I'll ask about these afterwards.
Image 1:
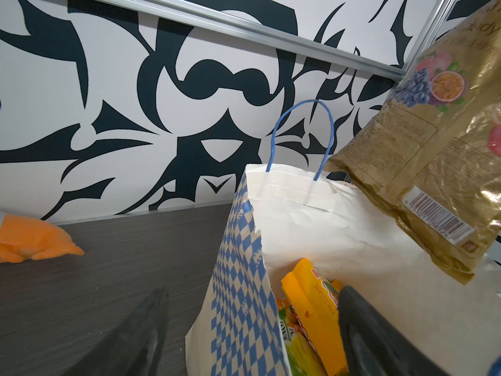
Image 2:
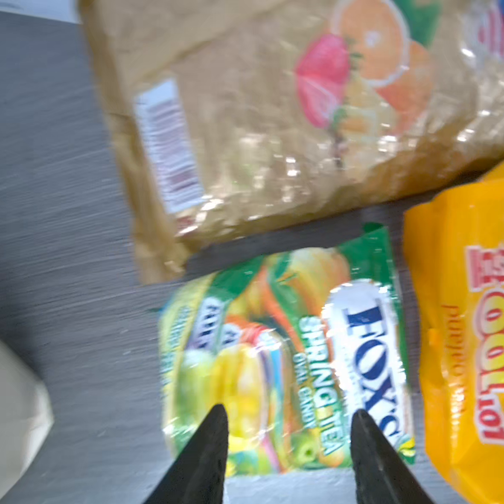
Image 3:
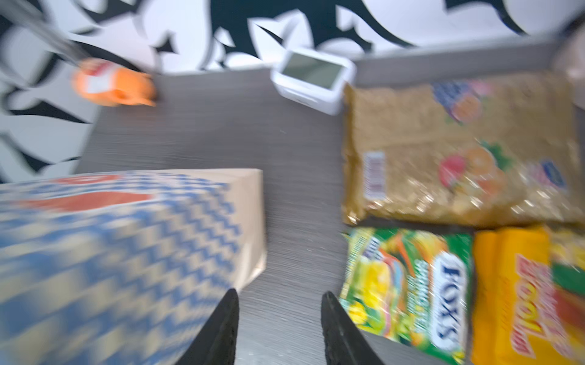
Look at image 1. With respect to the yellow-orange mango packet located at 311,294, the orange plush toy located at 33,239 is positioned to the left in the frame.
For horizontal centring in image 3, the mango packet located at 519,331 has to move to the left.
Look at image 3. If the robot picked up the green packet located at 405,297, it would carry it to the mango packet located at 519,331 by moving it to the right in the frame.
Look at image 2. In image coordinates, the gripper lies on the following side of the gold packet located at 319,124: left.
